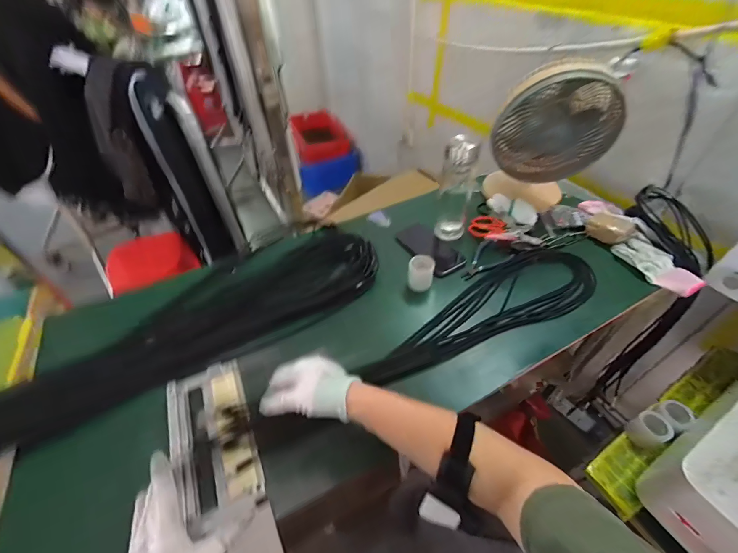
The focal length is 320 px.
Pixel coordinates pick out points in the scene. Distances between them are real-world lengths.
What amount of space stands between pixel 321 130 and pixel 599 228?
1858 mm

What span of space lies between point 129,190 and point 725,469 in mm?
1450

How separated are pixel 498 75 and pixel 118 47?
2408 millimetres

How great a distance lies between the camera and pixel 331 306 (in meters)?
0.679

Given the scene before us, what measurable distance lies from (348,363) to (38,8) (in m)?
1.713

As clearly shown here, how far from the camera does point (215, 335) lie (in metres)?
0.621

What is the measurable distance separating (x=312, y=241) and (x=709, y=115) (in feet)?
2.779

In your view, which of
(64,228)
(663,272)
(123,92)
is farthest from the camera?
(64,228)

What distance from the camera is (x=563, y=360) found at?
2.971 feet

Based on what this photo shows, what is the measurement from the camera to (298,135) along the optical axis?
1934mm

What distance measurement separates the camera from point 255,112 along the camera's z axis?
101.0 cm

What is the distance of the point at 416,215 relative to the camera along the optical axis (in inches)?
31.78

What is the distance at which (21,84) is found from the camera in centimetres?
118.4

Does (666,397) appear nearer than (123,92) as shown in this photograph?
Yes

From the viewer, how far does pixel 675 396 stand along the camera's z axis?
63.8 cm

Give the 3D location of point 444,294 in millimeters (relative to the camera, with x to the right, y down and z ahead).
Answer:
(145, 35, 616)

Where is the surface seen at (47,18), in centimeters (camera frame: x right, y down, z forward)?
(-119.5, -96.1, 118.8)

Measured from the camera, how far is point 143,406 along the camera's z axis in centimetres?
52.0

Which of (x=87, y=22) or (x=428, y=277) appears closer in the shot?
(x=428, y=277)

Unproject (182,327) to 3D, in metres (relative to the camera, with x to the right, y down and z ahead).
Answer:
(-0.344, 0.095, 0.590)

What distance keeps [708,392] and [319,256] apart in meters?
0.875

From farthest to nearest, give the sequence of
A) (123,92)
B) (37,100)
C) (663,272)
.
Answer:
1. (37,100)
2. (123,92)
3. (663,272)
